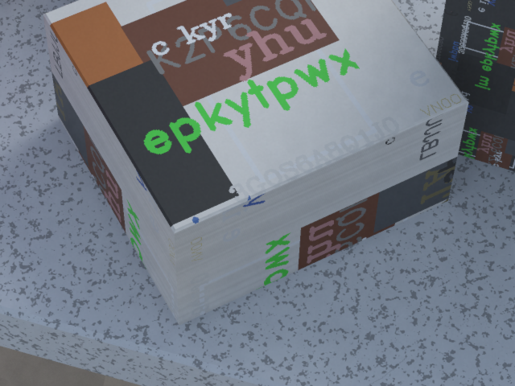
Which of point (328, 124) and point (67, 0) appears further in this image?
point (67, 0)

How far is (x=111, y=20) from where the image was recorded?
55.4 centimetres

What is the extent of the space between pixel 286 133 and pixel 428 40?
12.2 cm

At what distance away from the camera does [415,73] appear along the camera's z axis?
21.41 inches

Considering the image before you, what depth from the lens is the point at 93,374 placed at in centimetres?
145.7

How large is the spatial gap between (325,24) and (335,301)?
96mm

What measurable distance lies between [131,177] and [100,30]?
0.179 feet

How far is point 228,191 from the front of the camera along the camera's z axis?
1.697 ft

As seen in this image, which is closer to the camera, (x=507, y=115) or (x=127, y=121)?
(x=127, y=121)

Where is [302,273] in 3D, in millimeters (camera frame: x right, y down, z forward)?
(16, 28, 573)

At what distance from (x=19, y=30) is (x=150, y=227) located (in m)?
0.130

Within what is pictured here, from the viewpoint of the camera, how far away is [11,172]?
1.950 feet

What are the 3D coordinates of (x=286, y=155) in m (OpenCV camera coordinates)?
(0.009, -0.012, 0.525)

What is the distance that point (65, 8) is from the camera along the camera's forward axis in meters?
0.557

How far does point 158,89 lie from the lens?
0.539 meters

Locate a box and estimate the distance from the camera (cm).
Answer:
(252, 131), 53.0 cm

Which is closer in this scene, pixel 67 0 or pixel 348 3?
pixel 348 3

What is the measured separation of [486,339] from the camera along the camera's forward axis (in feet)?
1.837
